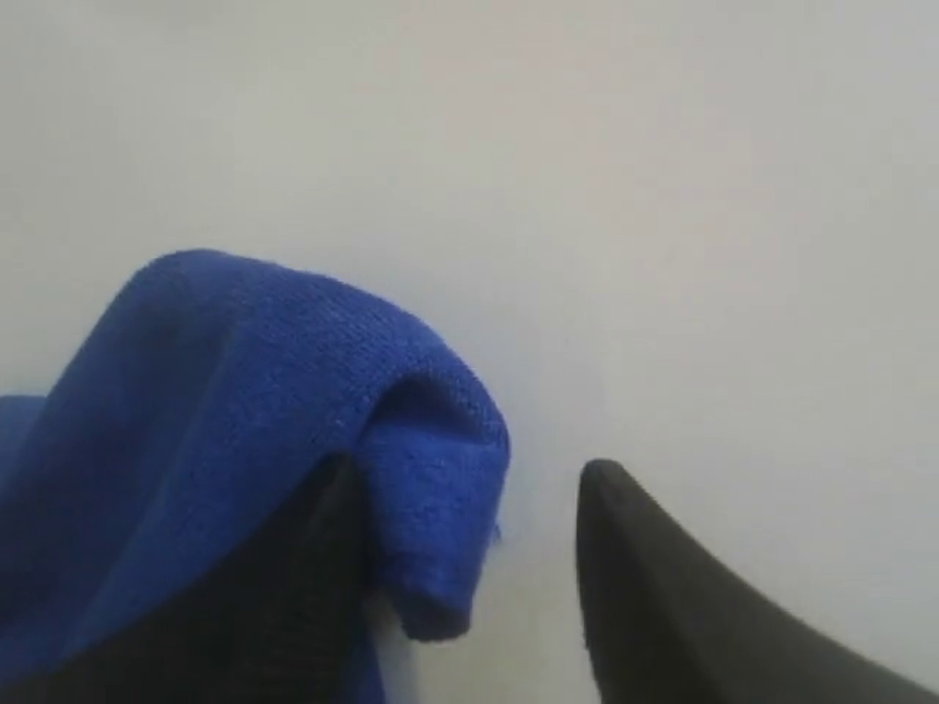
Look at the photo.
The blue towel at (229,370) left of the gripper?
yes
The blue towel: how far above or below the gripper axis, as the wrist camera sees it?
2.4 centimeters up
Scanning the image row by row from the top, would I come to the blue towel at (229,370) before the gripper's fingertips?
yes
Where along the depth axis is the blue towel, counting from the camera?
roughly 11.6 centimeters
